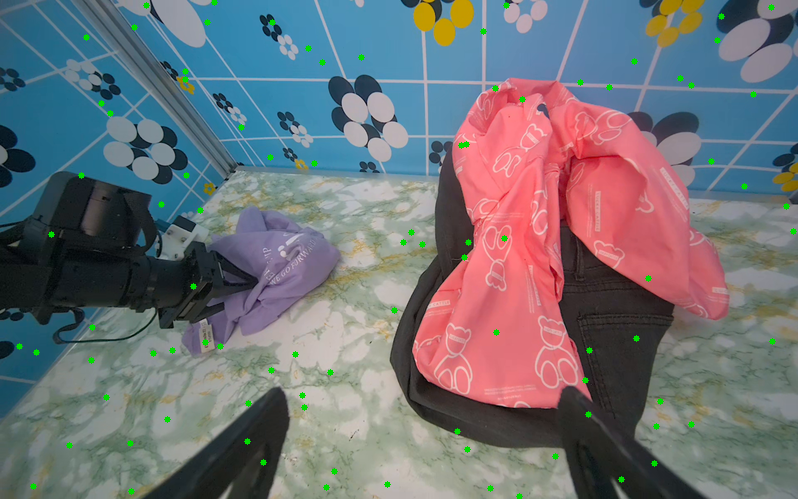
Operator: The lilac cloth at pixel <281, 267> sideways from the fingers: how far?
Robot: left by 19.7 cm
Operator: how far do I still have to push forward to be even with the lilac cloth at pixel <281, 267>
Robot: ~29.1 cm
